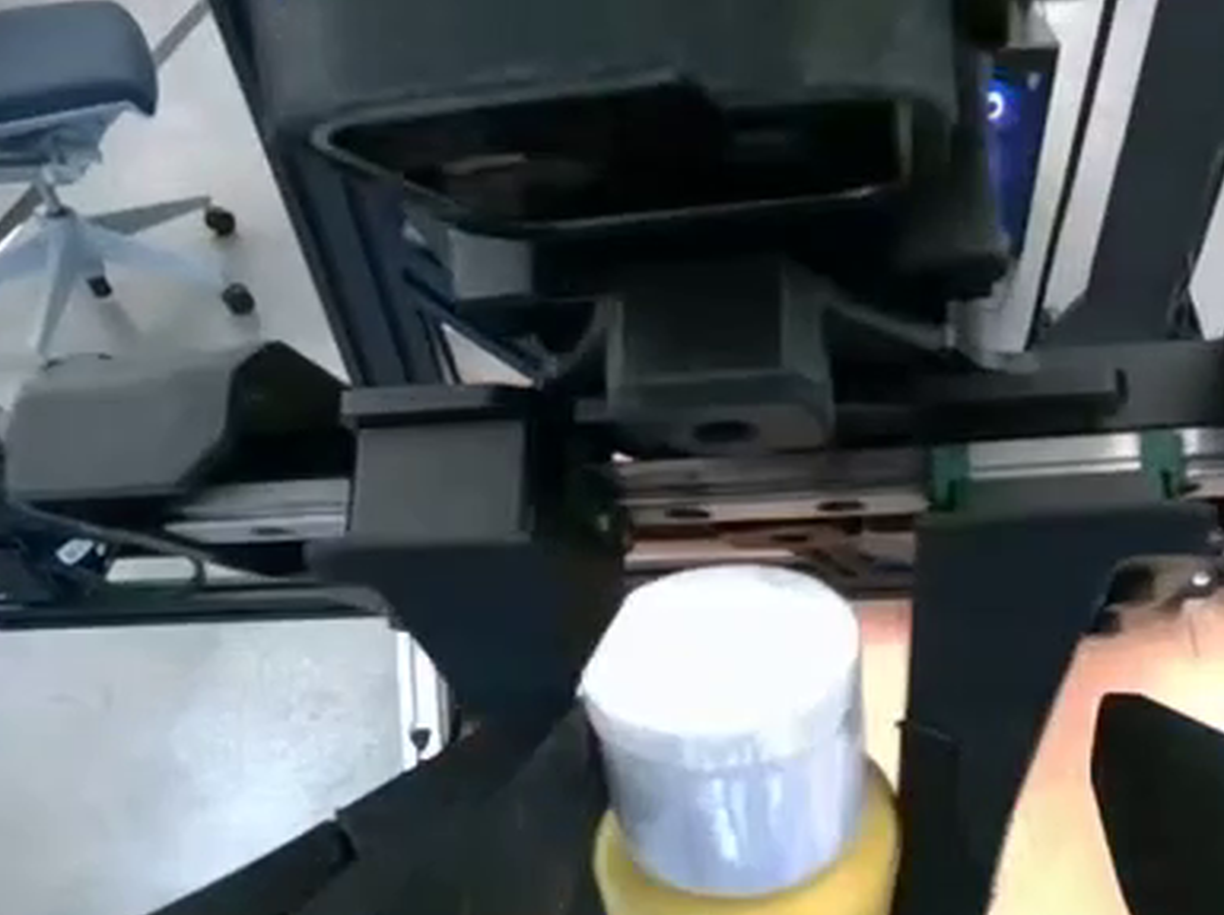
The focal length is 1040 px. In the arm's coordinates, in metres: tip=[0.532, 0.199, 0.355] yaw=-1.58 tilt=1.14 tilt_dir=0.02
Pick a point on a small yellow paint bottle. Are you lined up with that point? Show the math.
Small yellow paint bottle: pixel (735, 903)
Spot straight below the gripper: (854, 738)
Error right in the picture ~ -0.013 m
Error up in the picture ~ -0.017 m
Picture right, in the arm's axes = (cos(yaw), sin(yaw)) = (cos(-1.58), sin(-1.58)) = (-0.009, -1.000)
Picture up, in the arm's axes = (-sin(yaw), cos(yaw)) = (1.000, -0.009)
Move = error right * picture right + error up * picture up = -0.013 * (-0.009, -1.000) + (-0.017) * (1.000, -0.009) = (-0.017, 0.013) m
Goal = tip + move = (0.532, 0.199) + (-0.017, 0.013) = (0.515, 0.212) m
Distance to move = sqrt((-0.017)**2 + 0.013**2) = 0.021 m
Lined up (within 0.02 m)? 0.021 >= 0.02, so no
